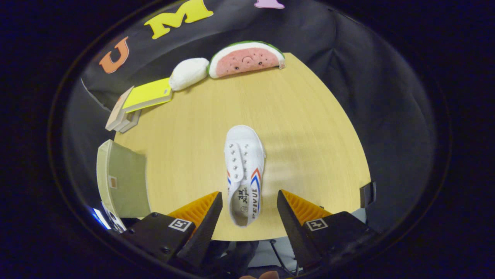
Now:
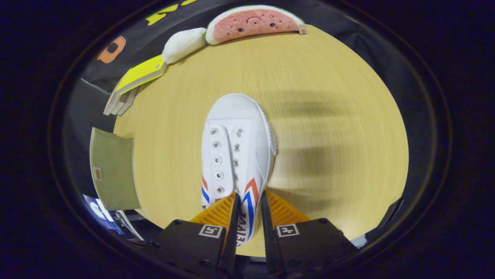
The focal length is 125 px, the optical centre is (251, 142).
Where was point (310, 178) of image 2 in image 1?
[290, 168]
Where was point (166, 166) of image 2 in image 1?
[186, 174]
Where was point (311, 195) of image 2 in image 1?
[293, 177]
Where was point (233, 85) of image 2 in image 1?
[236, 115]
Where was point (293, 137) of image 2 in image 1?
[276, 146]
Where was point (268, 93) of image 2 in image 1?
[259, 122]
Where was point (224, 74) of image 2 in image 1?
[227, 107]
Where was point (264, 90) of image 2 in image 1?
[256, 119]
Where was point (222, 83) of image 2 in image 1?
[228, 114]
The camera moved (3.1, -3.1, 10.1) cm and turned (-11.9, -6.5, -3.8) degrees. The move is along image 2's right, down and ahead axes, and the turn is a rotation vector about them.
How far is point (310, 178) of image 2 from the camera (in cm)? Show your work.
Match in image 1: (290, 168)
Lens distortion: too large to triangulate
Estimated depth ≈ 11.9 cm
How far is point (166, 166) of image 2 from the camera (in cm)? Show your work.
Match in image 1: (186, 174)
Lens distortion: too large to triangulate
Estimated depth ≈ 18.7 cm
